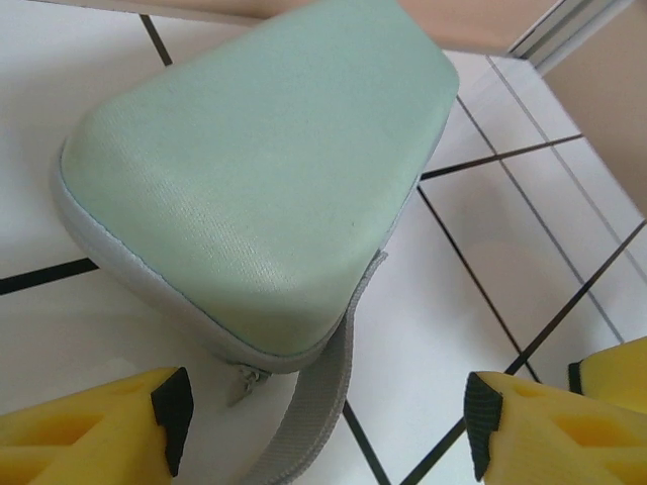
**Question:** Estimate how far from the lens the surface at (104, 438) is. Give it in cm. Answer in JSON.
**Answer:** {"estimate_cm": 6.3}

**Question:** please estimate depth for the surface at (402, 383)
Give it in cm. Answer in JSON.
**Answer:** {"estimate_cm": 14.3}

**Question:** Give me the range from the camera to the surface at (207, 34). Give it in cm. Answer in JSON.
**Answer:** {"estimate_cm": 17.2}

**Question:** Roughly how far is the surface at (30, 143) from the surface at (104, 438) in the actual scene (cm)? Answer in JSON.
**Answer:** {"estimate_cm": 9.1}

